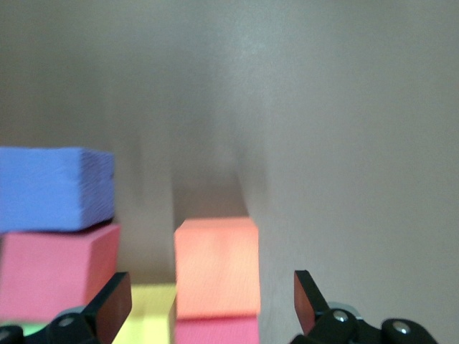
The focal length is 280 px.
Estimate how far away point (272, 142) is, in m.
0.256
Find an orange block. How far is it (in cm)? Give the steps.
Location: (216, 249)
Edge pixels: (176, 269), (258, 266)
Apparent size = √((258 − 176)² + (269 − 266)²) = 82 px
True size ≈ 5.6 cm
Distance = focal length × true size / apparent size = 280 × 5.6 / 82 = 19.1 cm
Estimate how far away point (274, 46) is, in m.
0.258
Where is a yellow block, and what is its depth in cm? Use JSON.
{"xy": [148, 324], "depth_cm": 18.8}
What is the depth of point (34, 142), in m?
0.249
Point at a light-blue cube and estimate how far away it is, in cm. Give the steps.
Location: (56, 189)
Edge pixels: (57, 148), (57, 231)
Apparent size = 231 − 148 = 83 px
True size ≈ 5.8 cm
Distance = focal length × true size / apparent size = 280 × 5.8 / 83 = 19.6 cm
